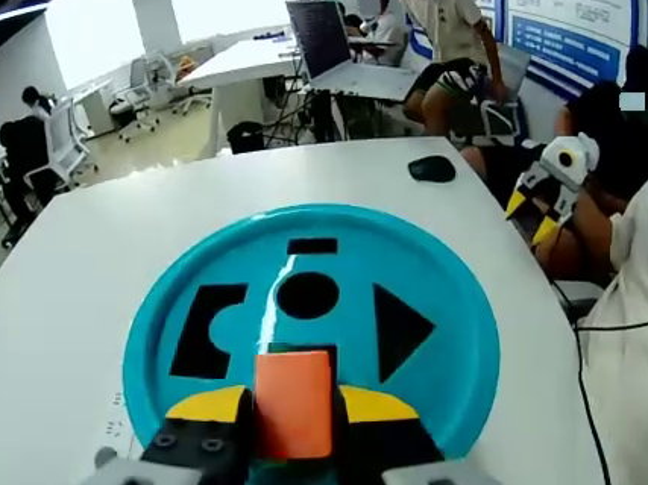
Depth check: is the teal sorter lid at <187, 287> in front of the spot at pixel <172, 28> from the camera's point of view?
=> yes
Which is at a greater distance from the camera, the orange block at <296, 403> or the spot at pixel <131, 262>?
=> spot at pixel <131, 262>
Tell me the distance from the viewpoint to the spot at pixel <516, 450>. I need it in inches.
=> 9.5
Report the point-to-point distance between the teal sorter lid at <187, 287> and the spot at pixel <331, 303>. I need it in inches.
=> 3.5
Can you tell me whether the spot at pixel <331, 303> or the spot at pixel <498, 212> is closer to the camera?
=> spot at pixel <331, 303>
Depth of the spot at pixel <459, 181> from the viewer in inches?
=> 23.6
